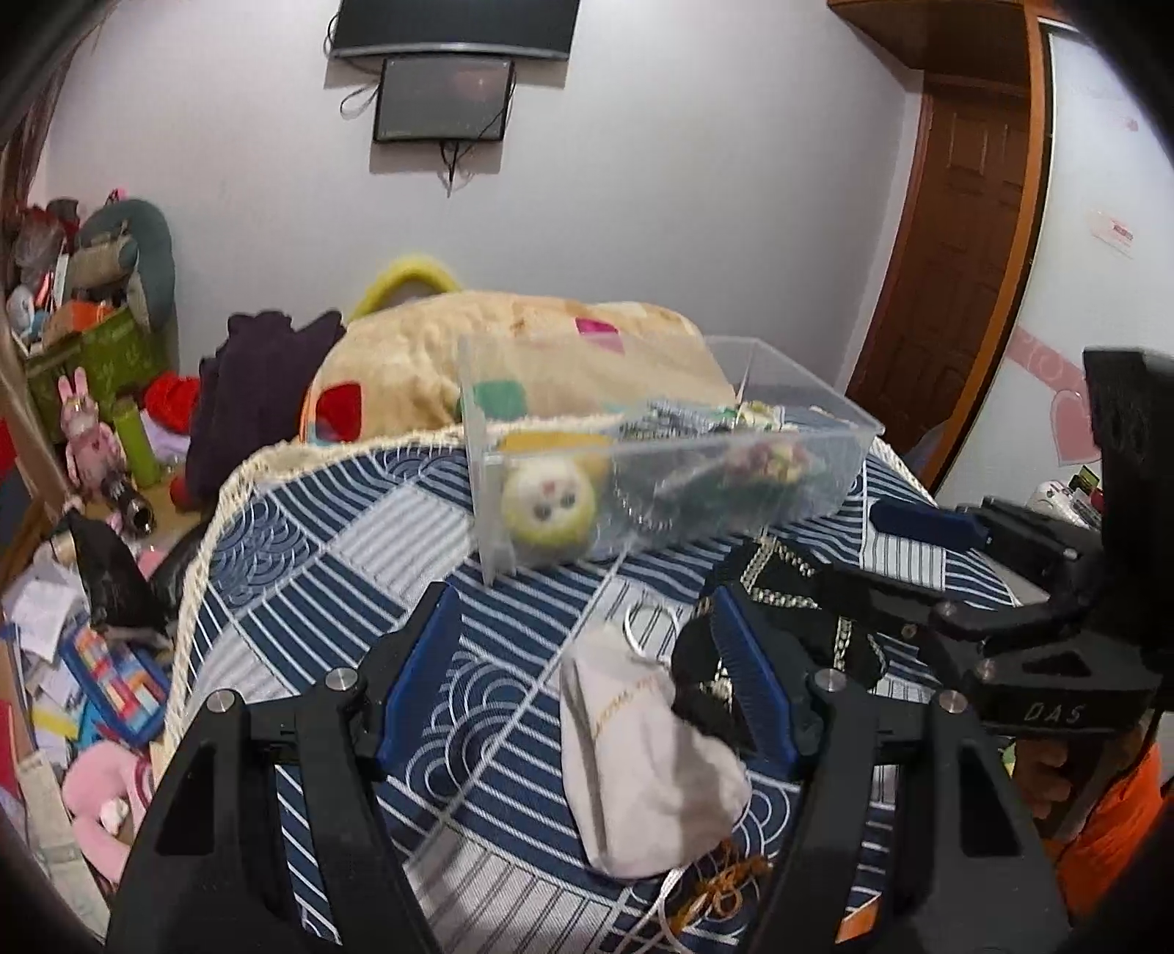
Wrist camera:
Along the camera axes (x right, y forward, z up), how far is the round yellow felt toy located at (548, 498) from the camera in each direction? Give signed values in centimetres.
(-1.7, 20.1, -1.1)
